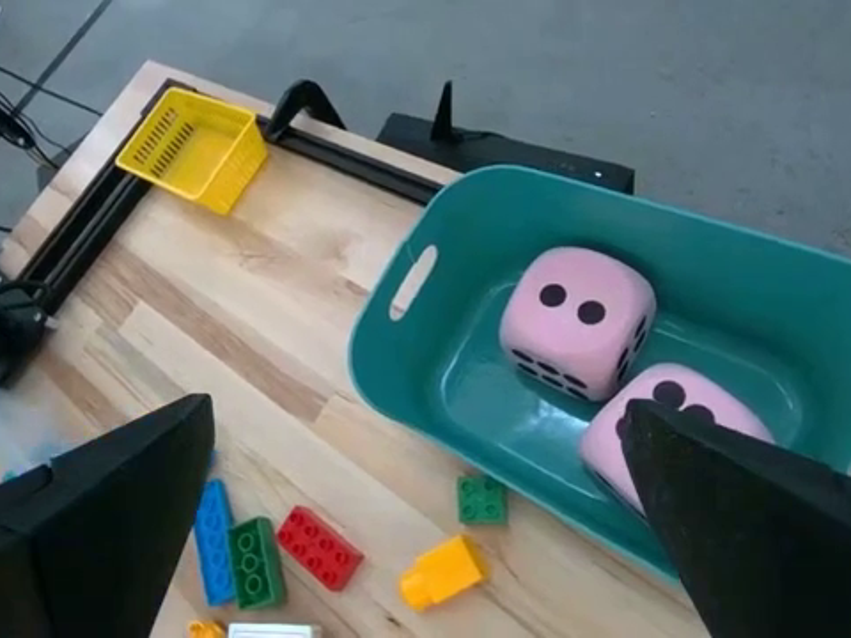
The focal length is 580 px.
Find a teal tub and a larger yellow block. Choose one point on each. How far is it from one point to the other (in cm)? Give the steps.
Teal tub: at (786, 319), depth ≈ 34.7 cm
Larger yellow block: at (447, 569), depth ≈ 38.6 cm
Difference in the image plane ≈ 26.2 cm
Depth difference = 38.6 - 34.7 = 3.9 cm
Distance = √(difference in the image plane² + depth difference²) = √(26.2² + 3.9²) = 26.5 cm
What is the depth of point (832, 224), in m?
1.227
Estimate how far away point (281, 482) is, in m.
0.490
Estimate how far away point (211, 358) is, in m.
0.567
